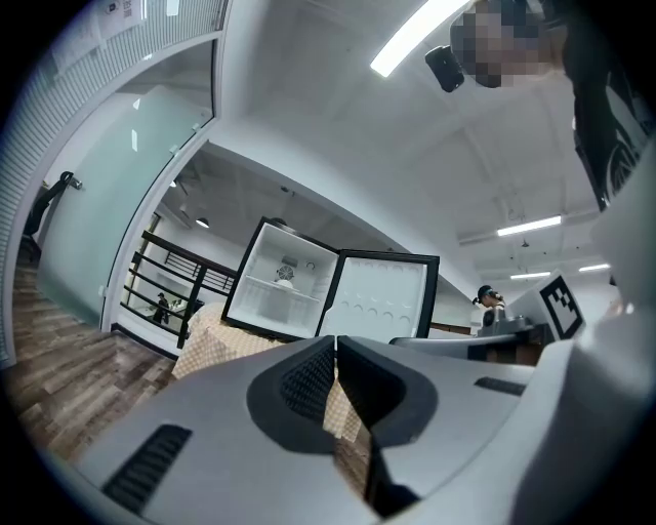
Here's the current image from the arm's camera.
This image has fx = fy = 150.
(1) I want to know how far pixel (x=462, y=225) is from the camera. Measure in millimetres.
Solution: Pixel (x=462, y=225) sits about 2762 mm away.
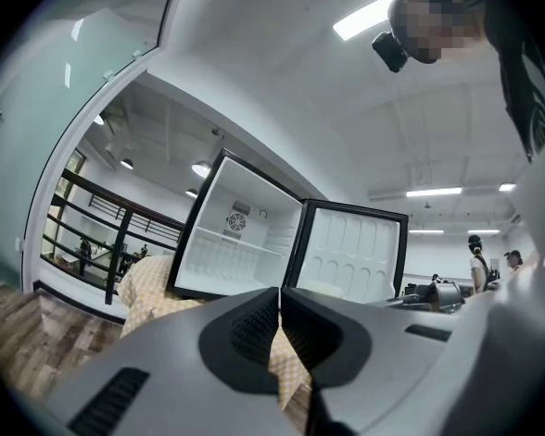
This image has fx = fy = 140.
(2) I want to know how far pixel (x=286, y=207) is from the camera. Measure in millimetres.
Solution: Pixel (x=286, y=207) sits about 661 mm away.
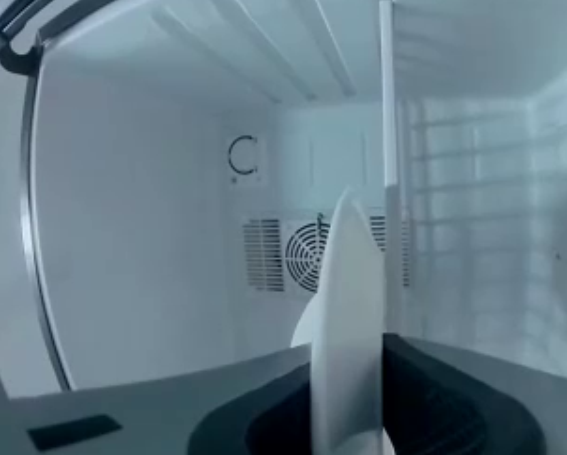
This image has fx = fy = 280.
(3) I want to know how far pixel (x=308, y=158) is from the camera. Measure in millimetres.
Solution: Pixel (x=308, y=158) sits about 313 mm away.
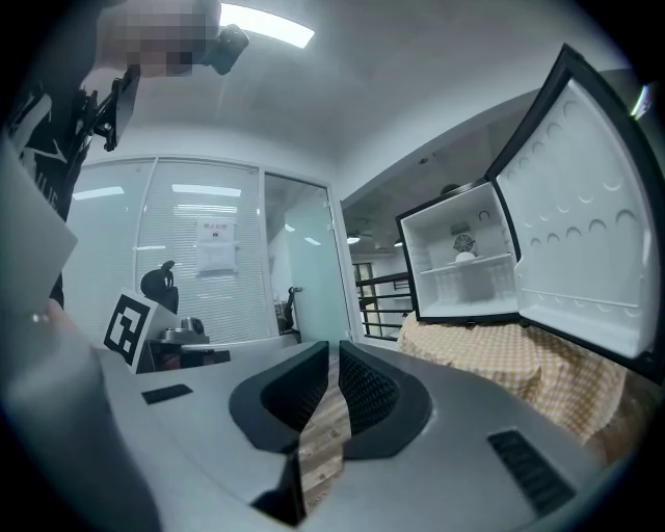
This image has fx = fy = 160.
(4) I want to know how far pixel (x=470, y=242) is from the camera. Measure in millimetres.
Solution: Pixel (x=470, y=242) sits about 562 mm away.
